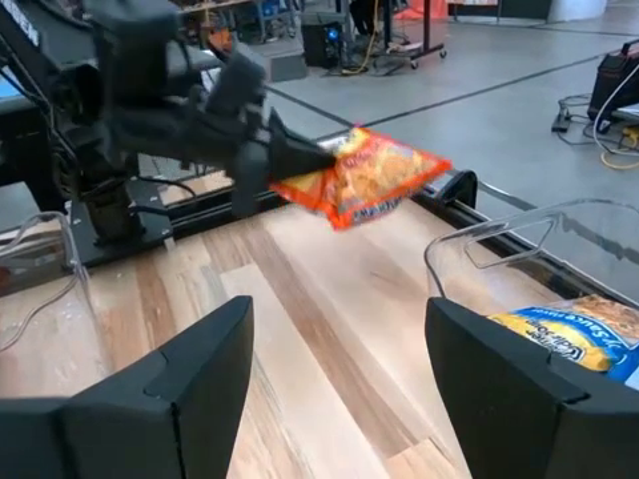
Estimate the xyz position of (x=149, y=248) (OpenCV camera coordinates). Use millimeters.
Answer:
(-207, 10, 522)

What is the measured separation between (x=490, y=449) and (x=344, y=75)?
4.789m

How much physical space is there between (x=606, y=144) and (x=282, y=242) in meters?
2.649

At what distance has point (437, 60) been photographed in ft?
15.087

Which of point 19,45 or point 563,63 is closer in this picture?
point 19,45

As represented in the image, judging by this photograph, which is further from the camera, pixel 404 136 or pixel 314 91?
pixel 314 91

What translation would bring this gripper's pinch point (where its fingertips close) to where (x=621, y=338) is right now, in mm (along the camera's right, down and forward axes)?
(178, 42, 162)

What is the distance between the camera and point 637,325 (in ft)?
0.929

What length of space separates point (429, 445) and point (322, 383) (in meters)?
0.090

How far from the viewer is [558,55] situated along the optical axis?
419.4cm

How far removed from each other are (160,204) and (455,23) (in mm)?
6460

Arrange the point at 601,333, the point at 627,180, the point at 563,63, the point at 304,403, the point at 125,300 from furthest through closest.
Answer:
1. the point at 563,63
2. the point at 627,180
3. the point at 125,300
4. the point at 304,403
5. the point at 601,333

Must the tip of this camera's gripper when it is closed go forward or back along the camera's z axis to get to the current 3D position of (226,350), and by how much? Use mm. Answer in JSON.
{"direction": "back", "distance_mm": 29}

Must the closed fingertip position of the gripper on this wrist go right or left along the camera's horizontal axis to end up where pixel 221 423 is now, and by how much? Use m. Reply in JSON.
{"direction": "left", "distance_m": 0.024}

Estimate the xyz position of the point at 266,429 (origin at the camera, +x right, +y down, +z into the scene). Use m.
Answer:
(-0.038, 0.137, 0.312)

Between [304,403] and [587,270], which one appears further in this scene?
[587,270]

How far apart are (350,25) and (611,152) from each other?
10.326 feet

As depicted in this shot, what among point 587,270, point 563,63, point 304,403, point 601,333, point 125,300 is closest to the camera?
point 601,333

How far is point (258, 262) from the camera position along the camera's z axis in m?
0.489

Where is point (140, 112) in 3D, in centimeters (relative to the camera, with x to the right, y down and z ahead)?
(-14.5, -10.2, 34.5)

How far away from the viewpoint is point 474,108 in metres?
3.248

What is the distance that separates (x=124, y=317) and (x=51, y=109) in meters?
0.216

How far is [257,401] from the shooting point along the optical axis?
13.16 inches

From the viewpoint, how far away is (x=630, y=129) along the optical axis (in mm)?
2578

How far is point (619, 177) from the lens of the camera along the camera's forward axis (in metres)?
2.170

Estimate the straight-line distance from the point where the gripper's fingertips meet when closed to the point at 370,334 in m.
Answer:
0.282

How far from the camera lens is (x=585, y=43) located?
440.2cm
